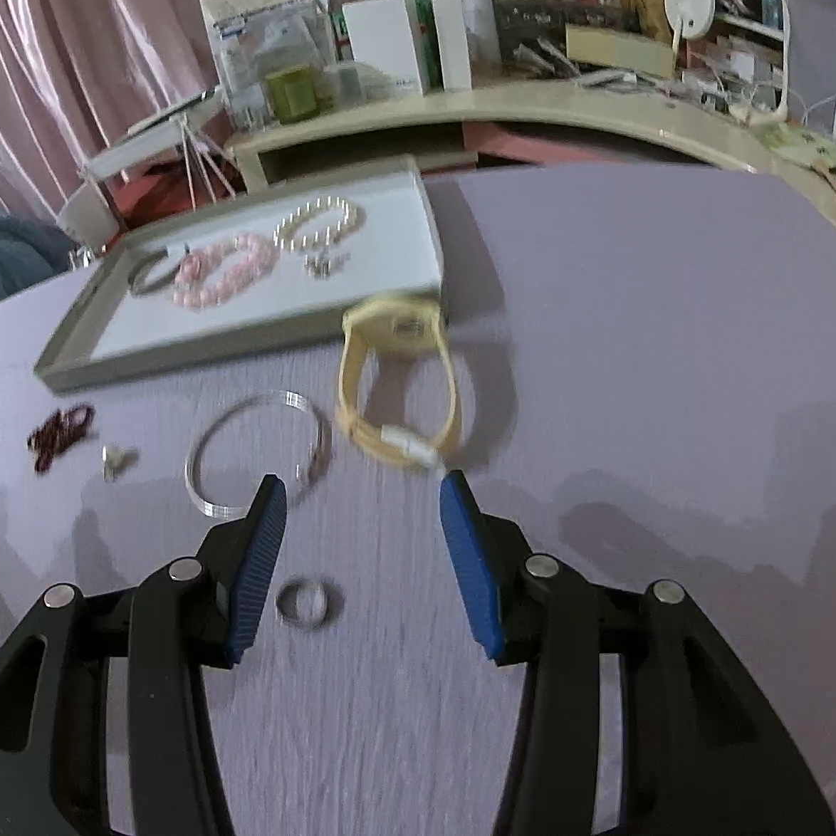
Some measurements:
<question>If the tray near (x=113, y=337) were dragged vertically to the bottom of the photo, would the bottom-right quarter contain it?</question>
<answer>no</answer>
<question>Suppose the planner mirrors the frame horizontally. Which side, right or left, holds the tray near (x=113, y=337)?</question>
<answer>right</answer>
